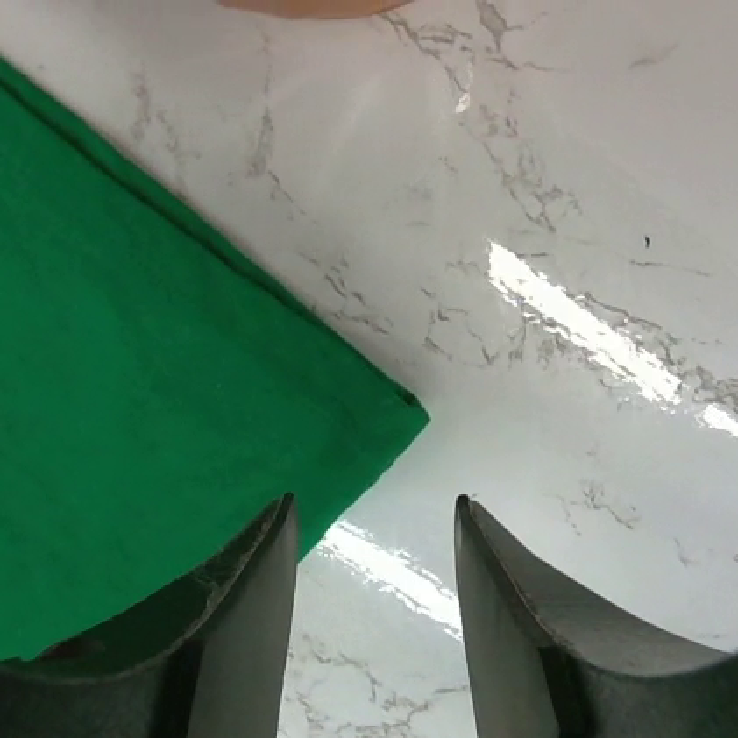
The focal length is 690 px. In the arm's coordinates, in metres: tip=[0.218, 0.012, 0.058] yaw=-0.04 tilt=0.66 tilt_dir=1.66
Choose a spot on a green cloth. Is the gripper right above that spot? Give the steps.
Green cloth: at (76, 390)
Spot straight below the gripper: (392, 457)
Error right in the image ≈ -0.092 m
Error up in the image ≈ 0.019 m
Image right, in the arm's axes = (cos(yaw), sin(yaw)) = (cos(-0.04), sin(-0.04)) = (0.999, -0.040)
Image up, in the arm's axes = (-sin(yaw), cos(yaw)) = (0.040, 0.999)
Move = error right * image right + error up * image up = -0.092 * (0.999, -0.040) + 0.019 * (0.040, 0.999) = (-0.091, 0.023) m
New position = tip + move = (0.218, 0.012) + (-0.091, 0.023) = (0.127, 0.035) m
Distance to move = sqrt((-0.091)^2 + 0.023^2) = 0.094 m
Lined up (within 0.02 m)? 0.094 >= 0.02, so no
